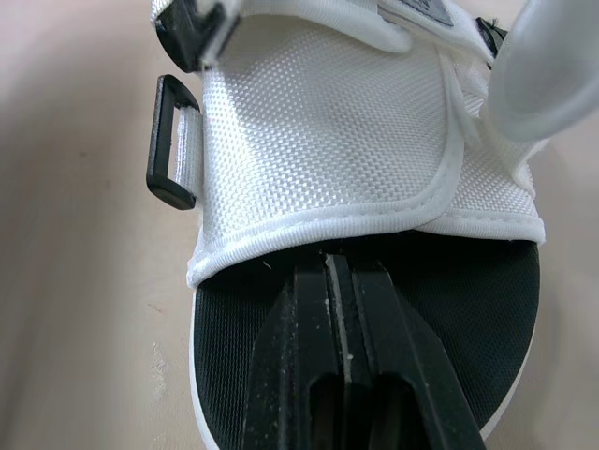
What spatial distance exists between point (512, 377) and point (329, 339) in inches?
2.74

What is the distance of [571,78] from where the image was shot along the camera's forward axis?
7.6 cm

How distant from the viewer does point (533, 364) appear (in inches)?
4.04

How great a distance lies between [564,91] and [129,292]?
137 millimetres

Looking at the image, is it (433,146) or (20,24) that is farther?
(20,24)

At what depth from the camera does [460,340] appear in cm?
10.0

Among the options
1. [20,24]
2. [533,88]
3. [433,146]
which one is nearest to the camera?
[533,88]

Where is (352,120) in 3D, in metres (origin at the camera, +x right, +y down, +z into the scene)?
(0.014, -0.028, 0.098)

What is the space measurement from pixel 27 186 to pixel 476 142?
0.602ft

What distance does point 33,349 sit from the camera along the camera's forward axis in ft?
0.39

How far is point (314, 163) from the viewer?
0.298 feet

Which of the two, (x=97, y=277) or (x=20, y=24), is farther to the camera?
(x=20, y=24)

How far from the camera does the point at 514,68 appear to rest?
0.09 meters

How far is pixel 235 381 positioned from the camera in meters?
0.09

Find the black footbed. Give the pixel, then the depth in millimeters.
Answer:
(467,299), 107 millimeters

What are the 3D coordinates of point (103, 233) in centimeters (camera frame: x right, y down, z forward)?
(-7.8, 0.3, 14.3)

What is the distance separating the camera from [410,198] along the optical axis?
0.299 feet

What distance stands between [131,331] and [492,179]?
0.12 metres
